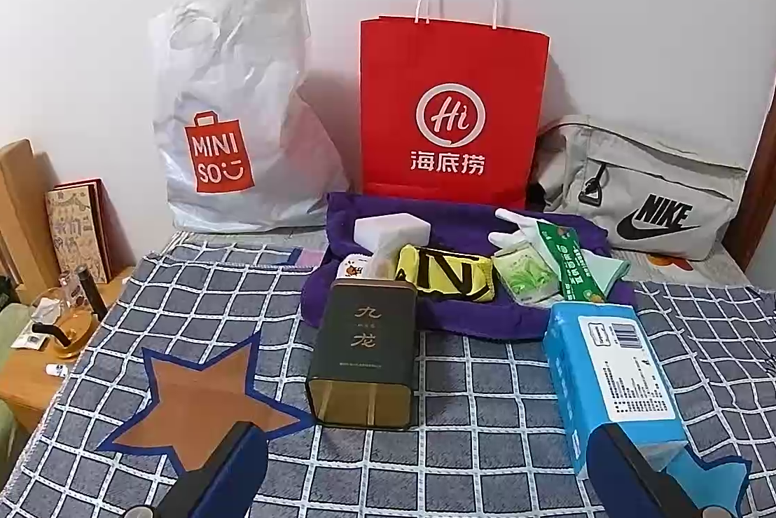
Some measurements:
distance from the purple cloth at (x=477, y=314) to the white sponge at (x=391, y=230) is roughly 15.0 cm
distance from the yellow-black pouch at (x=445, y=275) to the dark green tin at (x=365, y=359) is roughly 17.9 cm
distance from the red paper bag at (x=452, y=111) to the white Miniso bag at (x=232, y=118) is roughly 26.4 cm
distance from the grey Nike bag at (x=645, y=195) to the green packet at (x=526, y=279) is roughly 24.9 cm
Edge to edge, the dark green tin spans 8.0 cm.
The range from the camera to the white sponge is 48.6 cm.
